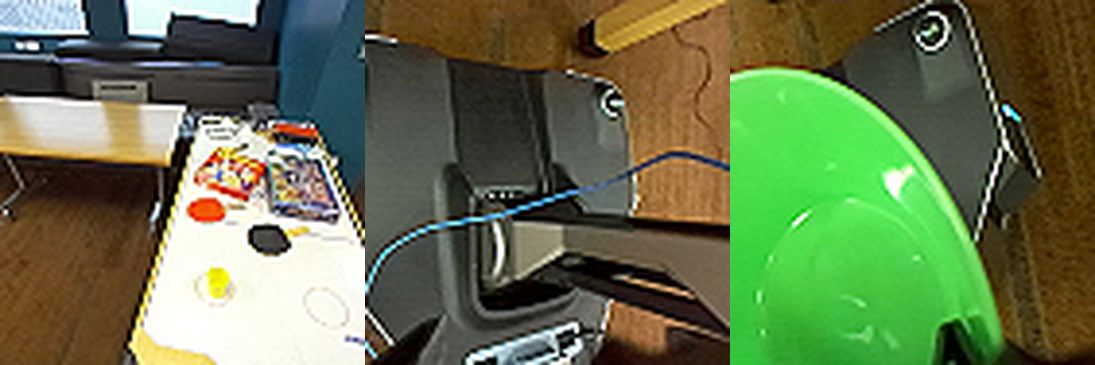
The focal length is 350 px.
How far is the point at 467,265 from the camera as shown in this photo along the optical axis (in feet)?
1.580

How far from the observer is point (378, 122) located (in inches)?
18.14

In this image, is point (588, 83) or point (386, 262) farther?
point (588, 83)

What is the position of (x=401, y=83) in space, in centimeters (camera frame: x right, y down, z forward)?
(-21.0, -14.4, 48.6)

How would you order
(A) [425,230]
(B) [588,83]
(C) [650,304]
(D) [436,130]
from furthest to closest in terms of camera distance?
(B) [588,83] → (D) [436,130] → (A) [425,230] → (C) [650,304]

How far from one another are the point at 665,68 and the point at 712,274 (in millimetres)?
1286

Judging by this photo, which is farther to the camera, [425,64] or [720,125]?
[720,125]

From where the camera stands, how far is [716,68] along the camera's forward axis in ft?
5.363

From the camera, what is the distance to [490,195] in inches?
22.83

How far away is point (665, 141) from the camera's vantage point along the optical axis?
1.381m

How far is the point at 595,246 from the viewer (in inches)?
14.68

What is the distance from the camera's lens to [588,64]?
1.142 m

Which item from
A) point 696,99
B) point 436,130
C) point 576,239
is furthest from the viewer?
point 696,99

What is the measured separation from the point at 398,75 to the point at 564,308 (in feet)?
1.534

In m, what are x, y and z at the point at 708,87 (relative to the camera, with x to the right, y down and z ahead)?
(0.664, -0.399, 1.587)

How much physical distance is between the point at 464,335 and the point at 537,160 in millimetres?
325

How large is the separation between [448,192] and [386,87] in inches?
6.80

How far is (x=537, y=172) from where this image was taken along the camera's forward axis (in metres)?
0.657

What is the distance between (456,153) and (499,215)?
0.135 m

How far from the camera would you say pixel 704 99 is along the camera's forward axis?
1.565m

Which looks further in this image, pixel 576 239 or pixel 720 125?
pixel 720 125

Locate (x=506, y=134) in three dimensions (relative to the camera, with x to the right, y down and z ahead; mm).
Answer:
(-74, -87, 627)

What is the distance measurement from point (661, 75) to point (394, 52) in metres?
1.130
